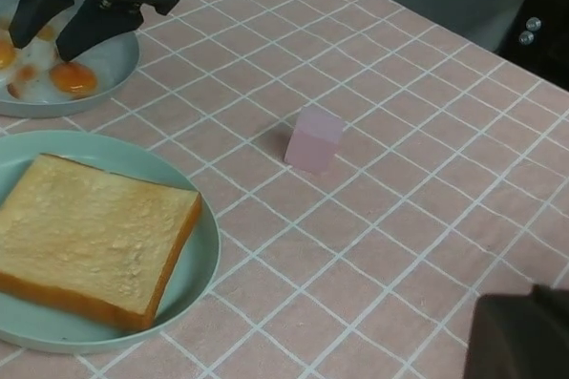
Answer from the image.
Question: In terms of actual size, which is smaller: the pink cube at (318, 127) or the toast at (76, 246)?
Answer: pink cube

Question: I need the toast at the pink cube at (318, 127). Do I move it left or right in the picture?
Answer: right

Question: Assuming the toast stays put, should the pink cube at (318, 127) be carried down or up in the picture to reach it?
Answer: down

